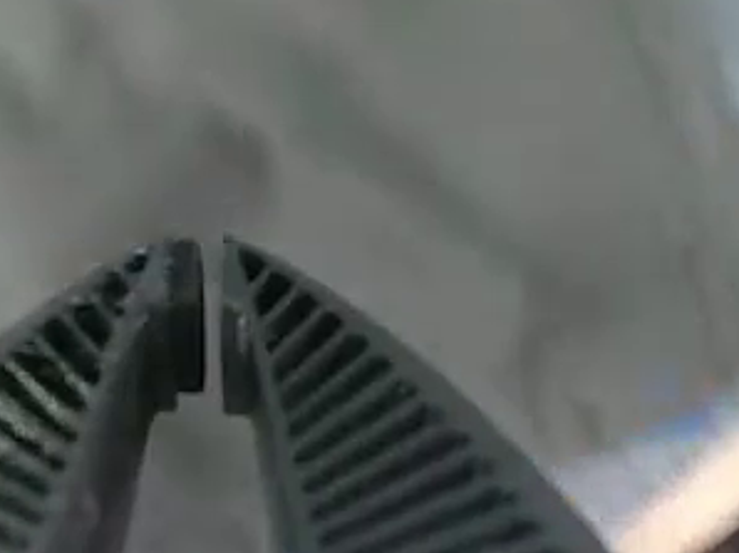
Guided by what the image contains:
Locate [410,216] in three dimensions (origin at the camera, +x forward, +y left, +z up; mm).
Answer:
(267, -10, 14)

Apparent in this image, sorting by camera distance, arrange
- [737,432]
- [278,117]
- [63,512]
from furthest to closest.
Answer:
[737,432], [278,117], [63,512]

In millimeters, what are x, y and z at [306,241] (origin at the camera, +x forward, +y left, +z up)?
(261, 14, 8)

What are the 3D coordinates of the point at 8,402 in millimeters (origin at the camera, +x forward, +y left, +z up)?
(104, 34, -12)

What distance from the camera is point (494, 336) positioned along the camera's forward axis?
0.914ft

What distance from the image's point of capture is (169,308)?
12.7cm

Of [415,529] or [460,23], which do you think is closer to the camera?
[415,529]

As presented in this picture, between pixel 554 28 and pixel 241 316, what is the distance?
167 mm

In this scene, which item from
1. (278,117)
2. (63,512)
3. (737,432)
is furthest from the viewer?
(737,432)

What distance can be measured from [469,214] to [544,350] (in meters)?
0.040

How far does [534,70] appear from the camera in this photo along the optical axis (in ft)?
0.874

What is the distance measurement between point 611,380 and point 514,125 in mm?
71

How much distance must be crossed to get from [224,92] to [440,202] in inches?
2.26

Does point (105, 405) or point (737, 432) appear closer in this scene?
point (105, 405)

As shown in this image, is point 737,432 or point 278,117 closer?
point 278,117

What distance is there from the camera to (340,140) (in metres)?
0.259

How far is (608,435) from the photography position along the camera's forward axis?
29.9cm

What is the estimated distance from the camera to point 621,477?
0.322m

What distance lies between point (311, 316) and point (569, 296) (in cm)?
17.3

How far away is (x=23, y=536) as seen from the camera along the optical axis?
9.0 centimetres

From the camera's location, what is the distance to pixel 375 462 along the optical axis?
9.9 centimetres

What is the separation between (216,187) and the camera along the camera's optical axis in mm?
251

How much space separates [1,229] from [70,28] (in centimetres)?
4.6
